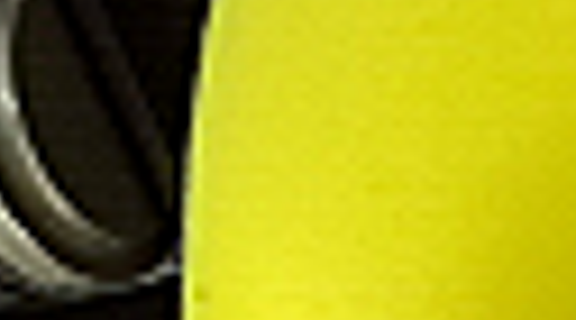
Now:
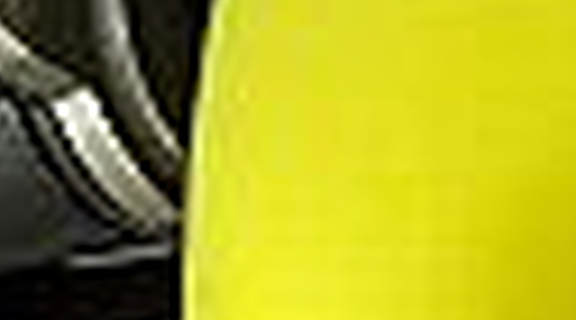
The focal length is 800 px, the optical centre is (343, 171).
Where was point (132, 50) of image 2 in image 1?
[22, 122]
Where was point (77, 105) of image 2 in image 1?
out of view
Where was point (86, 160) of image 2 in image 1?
out of view
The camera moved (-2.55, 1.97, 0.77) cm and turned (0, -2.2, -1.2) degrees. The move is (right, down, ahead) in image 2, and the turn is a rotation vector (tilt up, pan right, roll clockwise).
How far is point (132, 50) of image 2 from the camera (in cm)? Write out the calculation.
Same point in image 1: (22, 122)
Lens distortion: small
Without the rotation = (22, 122) rotated by (0, 2.2, 1.2) degrees = (58, 116)
Shift in x = 58 - 132 = -74 px
Pixels from centre = 58 - 343 = -285 px
Depth = (focal length * move right - pixels from centre * move ahead) / shift = (800 * (-2.55) - (-285) * 0.77) / (-74) = (-2040 - (-219.45)) / (-74) = -1820.55 / (-74) = 24.6 cm
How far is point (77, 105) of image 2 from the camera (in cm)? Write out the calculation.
Same point in image 1: out of view, so can't triangulate
Estimated depth: about 24.0 cm
